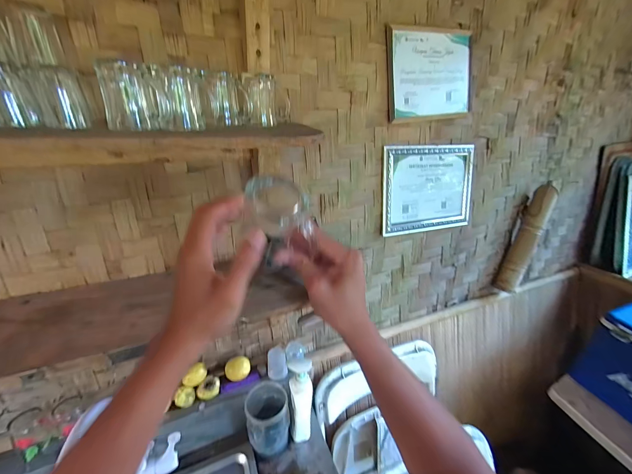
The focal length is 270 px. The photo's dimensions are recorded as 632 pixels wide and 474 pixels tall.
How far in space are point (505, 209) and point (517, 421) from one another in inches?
38.25

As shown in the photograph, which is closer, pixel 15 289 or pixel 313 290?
pixel 313 290

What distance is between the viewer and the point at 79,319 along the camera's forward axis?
1.530 feet

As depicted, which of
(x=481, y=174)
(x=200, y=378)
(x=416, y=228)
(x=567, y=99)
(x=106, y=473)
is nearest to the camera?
(x=106, y=473)

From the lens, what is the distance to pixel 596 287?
4.036 ft

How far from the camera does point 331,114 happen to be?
0.67 meters

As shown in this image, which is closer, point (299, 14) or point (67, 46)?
point (67, 46)

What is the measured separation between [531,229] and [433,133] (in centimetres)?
56.9

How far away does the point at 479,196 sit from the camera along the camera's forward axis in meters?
0.94

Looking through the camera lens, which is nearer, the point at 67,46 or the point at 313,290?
the point at 313,290

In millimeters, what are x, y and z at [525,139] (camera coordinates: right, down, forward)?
(757, -353, 976)

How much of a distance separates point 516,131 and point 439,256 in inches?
20.60

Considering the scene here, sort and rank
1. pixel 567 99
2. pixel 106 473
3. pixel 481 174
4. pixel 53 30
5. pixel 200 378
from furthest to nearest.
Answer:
pixel 567 99, pixel 481 174, pixel 200 378, pixel 53 30, pixel 106 473

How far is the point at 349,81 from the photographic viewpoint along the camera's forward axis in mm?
667

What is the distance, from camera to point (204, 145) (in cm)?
40.2

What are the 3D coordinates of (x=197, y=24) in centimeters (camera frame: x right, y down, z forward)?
(-22.5, -40.6, 51.6)

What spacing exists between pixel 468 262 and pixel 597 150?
0.80m

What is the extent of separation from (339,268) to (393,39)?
0.67 metres

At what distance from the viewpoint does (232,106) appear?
0.53 m

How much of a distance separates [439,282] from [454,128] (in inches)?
20.34

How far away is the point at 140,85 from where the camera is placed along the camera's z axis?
406 mm

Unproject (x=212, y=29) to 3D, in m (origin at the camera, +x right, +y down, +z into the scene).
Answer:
(-0.201, -0.406, 0.528)

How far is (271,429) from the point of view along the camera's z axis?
621 millimetres
